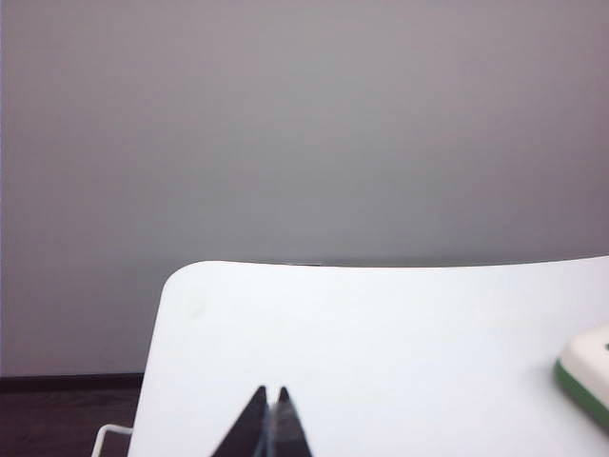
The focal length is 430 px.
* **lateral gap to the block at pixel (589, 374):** Right by 23.4 cm
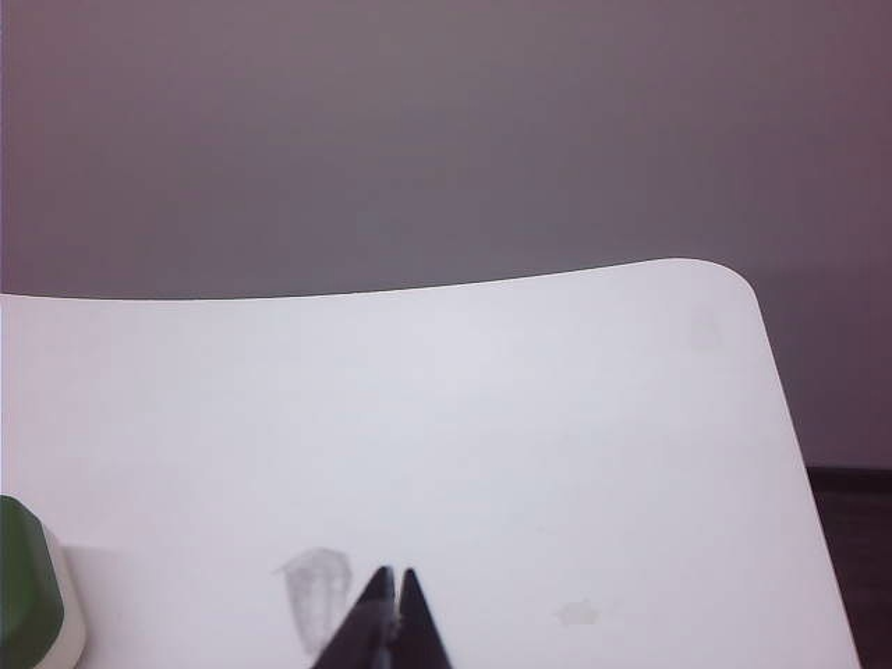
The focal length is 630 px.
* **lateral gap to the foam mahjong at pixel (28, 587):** Left by 18.3 cm
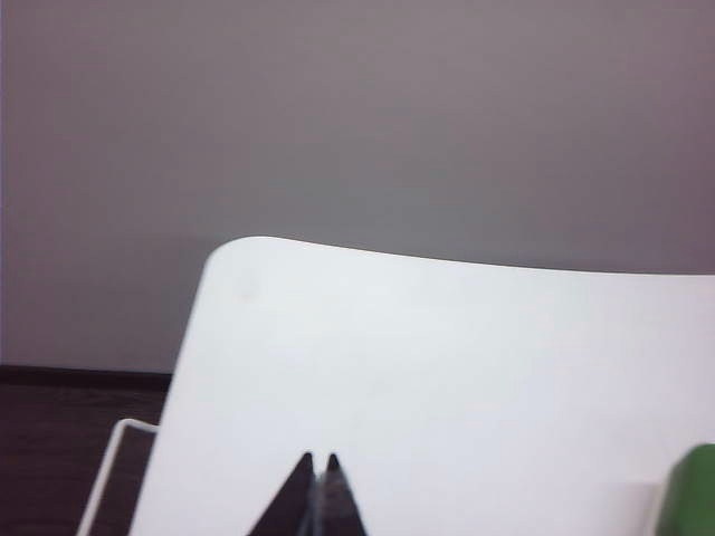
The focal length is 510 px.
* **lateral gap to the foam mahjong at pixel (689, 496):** Right by 18.1 cm
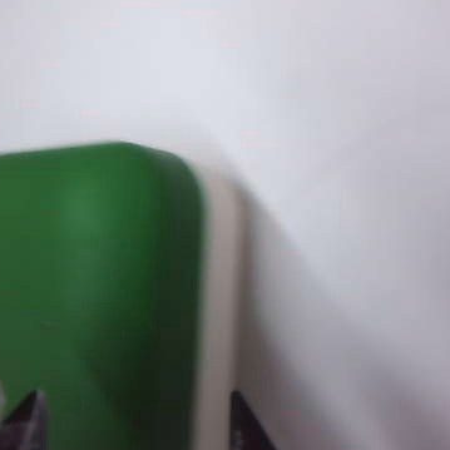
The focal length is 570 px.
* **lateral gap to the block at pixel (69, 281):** Left by 2.2 cm
